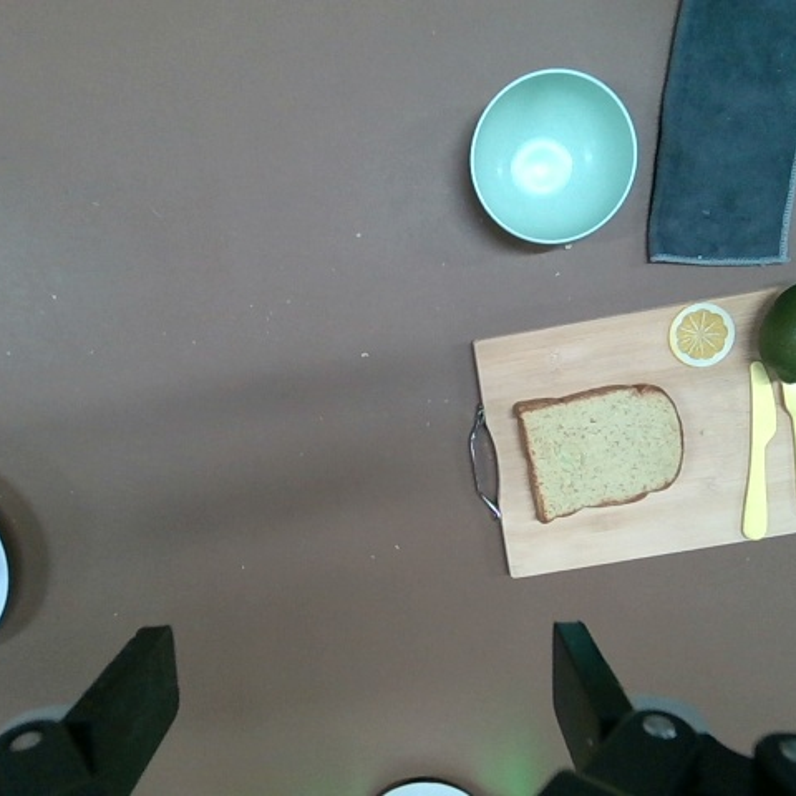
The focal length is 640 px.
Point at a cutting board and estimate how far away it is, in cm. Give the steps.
Position in the image: (624, 349)
Edges: (649, 310), (685, 550)
Span in pixels = √((685 − 649)² + (550 − 310)²) = 243 px
Real span ≈ 23.7 cm
Distance from the camera = focal length × real span / span in pixels = 640 × 23.7 / 243 = 62.4 cm
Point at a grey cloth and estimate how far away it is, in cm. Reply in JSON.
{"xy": [742, 57], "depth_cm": 53.7}
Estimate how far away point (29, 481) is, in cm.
62.4
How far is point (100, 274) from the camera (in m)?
0.583
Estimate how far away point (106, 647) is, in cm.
65.8
